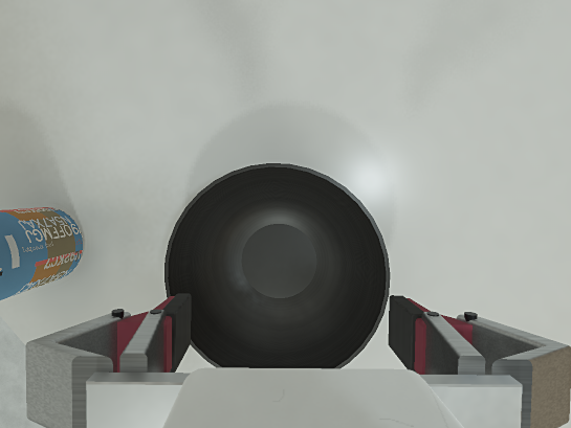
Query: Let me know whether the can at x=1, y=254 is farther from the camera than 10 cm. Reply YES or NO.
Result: YES
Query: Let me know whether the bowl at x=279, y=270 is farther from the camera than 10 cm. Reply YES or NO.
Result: YES
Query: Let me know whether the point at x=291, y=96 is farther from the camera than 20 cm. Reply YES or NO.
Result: YES
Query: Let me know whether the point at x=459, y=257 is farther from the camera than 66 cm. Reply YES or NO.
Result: NO
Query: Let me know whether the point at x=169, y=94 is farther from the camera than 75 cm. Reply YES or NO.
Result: NO
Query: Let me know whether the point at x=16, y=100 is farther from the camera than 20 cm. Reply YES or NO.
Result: YES
